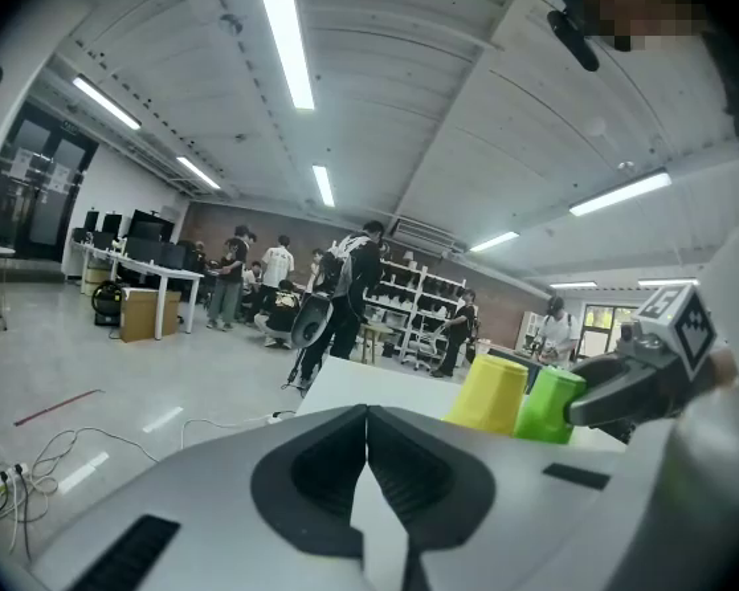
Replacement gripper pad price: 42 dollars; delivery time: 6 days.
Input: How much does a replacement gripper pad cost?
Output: 42 dollars.
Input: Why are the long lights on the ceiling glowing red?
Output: They aren't red; they're glowing white.
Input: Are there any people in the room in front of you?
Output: Yes, several people.
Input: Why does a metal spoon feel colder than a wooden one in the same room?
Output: Metal conducts heat away from your hand faster than wood does, so it feels colder.
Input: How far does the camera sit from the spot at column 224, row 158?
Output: 2.82 metres
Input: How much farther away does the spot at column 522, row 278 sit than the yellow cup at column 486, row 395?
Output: 4.16 metres
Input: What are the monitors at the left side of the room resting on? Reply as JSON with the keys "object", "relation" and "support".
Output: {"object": "monitors", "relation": "on", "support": "white table"}
